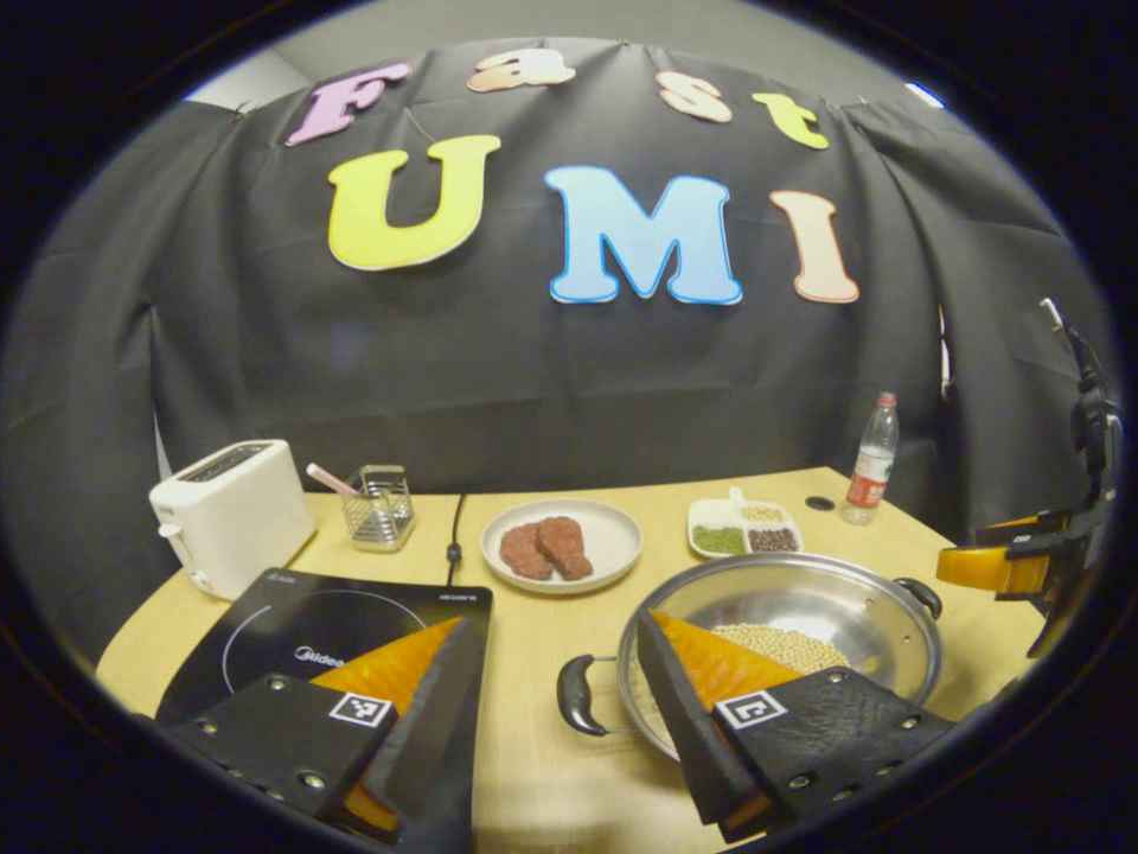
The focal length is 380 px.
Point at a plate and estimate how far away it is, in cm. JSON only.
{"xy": [613, 531], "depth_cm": 53.3}
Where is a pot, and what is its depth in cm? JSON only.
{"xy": [813, 594], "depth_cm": 29.0}
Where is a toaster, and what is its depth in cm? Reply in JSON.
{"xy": [260, 514], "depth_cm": 38.1}
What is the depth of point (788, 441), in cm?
72.0
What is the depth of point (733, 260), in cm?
61.0
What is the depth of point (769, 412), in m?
0.698
